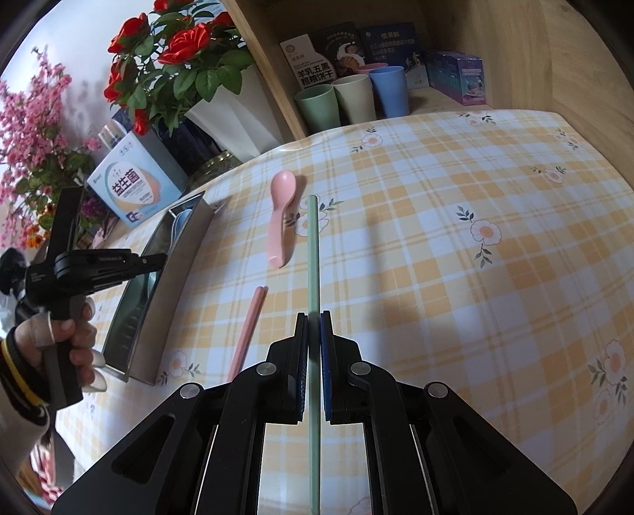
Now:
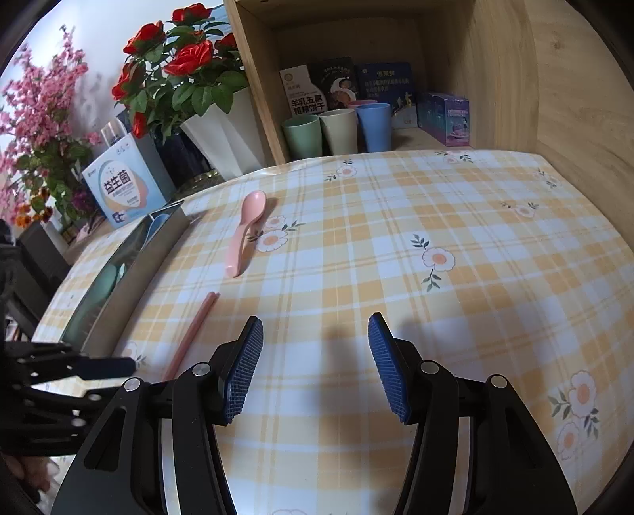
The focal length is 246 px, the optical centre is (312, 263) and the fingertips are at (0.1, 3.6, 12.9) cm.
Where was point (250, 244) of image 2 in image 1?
[289, 228]
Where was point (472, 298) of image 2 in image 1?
[521, 273]
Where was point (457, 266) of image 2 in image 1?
[503, 239]
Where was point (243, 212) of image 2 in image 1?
[273, 195]
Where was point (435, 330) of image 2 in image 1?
[493, 308]
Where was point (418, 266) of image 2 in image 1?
[468, 241]
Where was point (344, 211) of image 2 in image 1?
[381, 184]
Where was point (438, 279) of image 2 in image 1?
[489, 254]
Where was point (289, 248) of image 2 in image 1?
[332, 230]
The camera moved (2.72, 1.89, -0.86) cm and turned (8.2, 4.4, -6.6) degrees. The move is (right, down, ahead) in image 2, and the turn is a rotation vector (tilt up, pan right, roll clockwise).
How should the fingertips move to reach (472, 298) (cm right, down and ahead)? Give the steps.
In image 1: (521, 273)
Lens distortion: too large to triangulate
Estimated depth ≈ 15.6 cm
Right of the camera ≈ 12.1 cm
Down from the camera ≈ 2.7 cm
Offset = (right, down, depth) - fingertips = (12.1, 2.7, 15.6) - (0.1, 3.6, 12.9) = (12.0, -0.9, 2.7) cm
Between the fingers? no
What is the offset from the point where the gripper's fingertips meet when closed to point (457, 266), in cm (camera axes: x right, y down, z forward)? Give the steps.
In image 1: (503, 239)
Lens distortion: large, but it mostly cancels out here
Corrected for the turn = (503, 239) rotated by (-8.2, -4.4, 6.6) degrees = (474, 294)
Parallax in y = 294 - 266 = 28 px
Pixels from centre = 294 - 263 = 31 px
Depth = (focal length · move down - pixels from centre · move ahead) / parallax = (246 · 1.89 - 31 · (-0.86)) / 28 = (464.94 - (-26.66)) / 28 = 491.6 / 28 = 17.6 cm
Right of the camera ≈ 11.8 cm
Down from the camera ≈ 0.2 cm
Offset = (right, down, depth) - fingertips = (11.8, 0.2, 17.6) - (0.1, 3.6, 12.9) = (11.7, -3.4, 4.7) cm
Between the fingers? no
